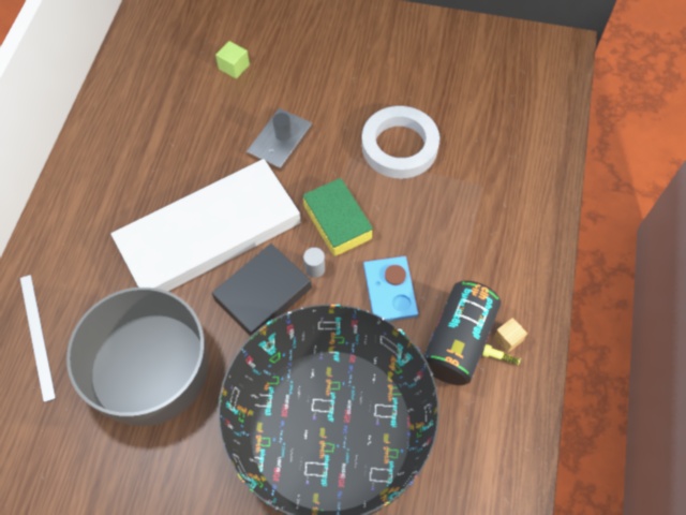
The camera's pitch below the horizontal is 63 deg.
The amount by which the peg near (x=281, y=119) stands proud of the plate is 3.5 centimeters.
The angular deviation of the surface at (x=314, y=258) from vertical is 89 deg.
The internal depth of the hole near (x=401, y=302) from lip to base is 0.8 centimeters.
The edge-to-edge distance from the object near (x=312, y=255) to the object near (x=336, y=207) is 1.9 centimeters.
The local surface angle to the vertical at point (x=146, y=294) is 3 deg.
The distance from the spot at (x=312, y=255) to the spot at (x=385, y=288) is 10.8 centimeters.
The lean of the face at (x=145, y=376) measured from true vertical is 90 deg.
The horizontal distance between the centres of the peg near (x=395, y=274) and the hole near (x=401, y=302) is 4.1 centimeters.
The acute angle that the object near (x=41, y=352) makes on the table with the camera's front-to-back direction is 20 deg.
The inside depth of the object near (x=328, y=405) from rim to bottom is 9.8 centimeters.
